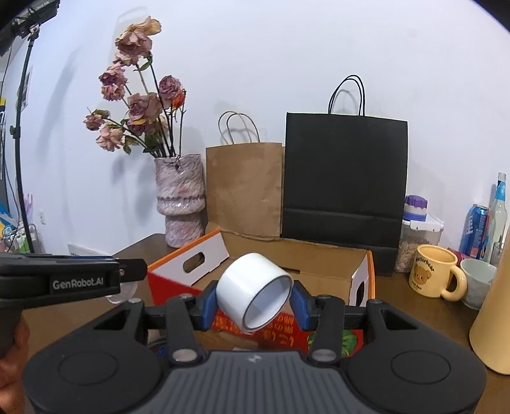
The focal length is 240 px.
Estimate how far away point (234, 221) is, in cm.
58.3
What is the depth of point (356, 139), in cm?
40.9
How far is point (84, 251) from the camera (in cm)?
97.4
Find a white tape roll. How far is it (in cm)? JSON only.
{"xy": [254, 289], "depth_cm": 11.4}
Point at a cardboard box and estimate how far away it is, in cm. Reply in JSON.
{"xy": [342, 272], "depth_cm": 44.6}
